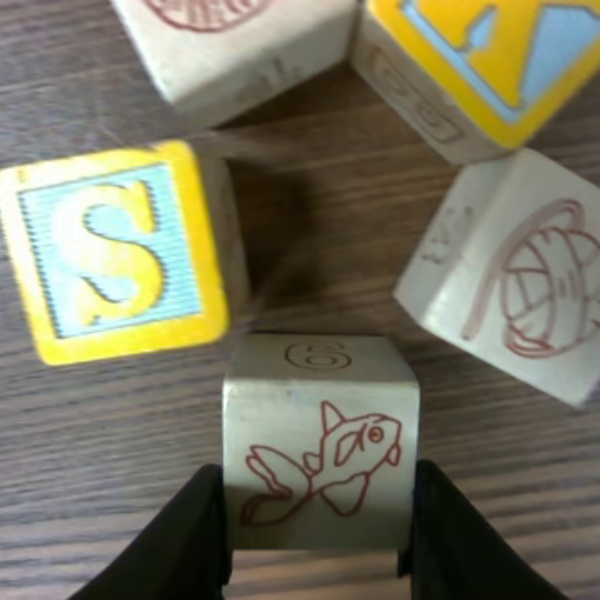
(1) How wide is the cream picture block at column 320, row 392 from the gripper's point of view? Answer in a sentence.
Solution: To fit around the cream picture block at column 320, row 392, the fingers should spread 3.0 centimetres.
